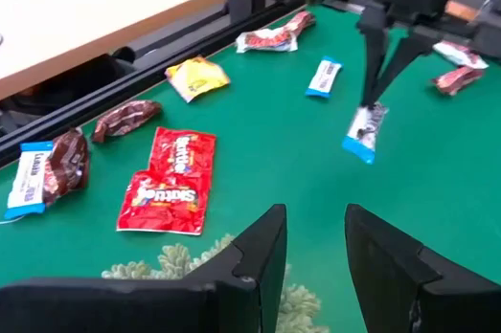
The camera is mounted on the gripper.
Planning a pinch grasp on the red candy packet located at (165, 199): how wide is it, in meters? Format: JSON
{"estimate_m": 0.081}
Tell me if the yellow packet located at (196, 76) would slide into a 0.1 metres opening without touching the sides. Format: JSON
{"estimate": true}
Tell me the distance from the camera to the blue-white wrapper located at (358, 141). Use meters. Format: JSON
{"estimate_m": 0.287}
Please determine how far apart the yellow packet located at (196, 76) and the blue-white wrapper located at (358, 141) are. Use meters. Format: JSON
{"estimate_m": 0.262}
